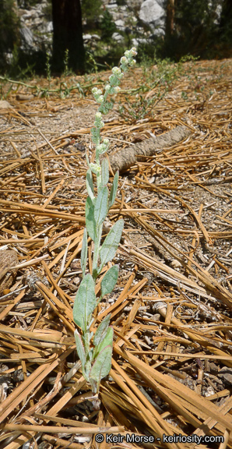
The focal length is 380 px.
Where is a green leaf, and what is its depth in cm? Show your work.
Pixel: (84, 302)
Edge pixels: (81, 328), (89, 273)
Size in the image = √((89 − 81)² + (328 − 273)²) = 56 px
Actual size ≈ 2.2 cm
Depth = focal length × actual size / size in the image = 380 × 2.2 / 56 = 14.9 cm
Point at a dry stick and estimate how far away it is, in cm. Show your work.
Pixel: (147, 148)
Edge pixels: (110, 164), (189, 129)
Size in the image = √((189 − 110)² + (164 − 129)²) = 86 px
Actual size ≈ 8.2 cm
Depth = focal length × actual size / size in the image = 380 × 8.2 / 86 = 36.2 cm
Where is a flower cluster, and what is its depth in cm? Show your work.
Pixel: (107, 104)
Edge pixels: (98, 184), (128, 50)
Size in the image = √((128 − 98)² + (184 − 50)²) = 137 px
Actual size ≈ 5.9 cm
Depth = focal length × actual size / size in the image = 380 × 5.9 / 137 = 16.4 cm
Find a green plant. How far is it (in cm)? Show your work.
Pixel: (101, 253)
Edge pixels: (92, 390), (126, 51)
Size in the image = √((126 − 92)² + (390 − 51)²) = 341 px
Actual size ≈ 14.5 cm
Depth = focal length × actual size / size in the image = 380 × 14.5 / 341 = 16.2 cm
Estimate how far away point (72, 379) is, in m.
0.168
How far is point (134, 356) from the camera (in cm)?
17.5
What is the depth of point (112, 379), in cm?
16.9
